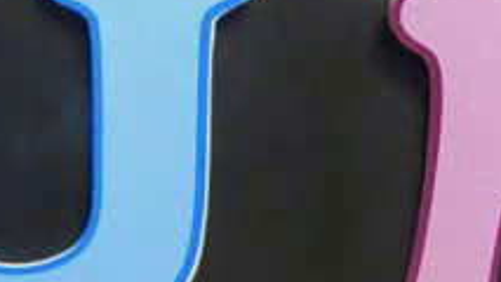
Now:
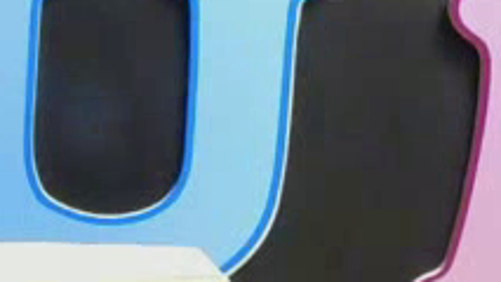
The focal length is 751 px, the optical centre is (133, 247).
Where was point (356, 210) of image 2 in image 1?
[298, 246]
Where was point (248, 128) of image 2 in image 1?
[162, 162]
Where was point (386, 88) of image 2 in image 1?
[326, 109]
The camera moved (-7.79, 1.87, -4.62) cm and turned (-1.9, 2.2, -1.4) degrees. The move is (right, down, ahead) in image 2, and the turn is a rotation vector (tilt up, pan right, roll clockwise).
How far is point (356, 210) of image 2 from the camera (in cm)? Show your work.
Same point in image 1: (298, 246)
Lens distortion: too large to triangulate
Estimated depth ≈ 54.3 cm
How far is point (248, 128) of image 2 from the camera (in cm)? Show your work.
Same point in image 1: (162, 162)
Lens distortion: too large to triangulate
Estimated depth ≈ 51.9 cm
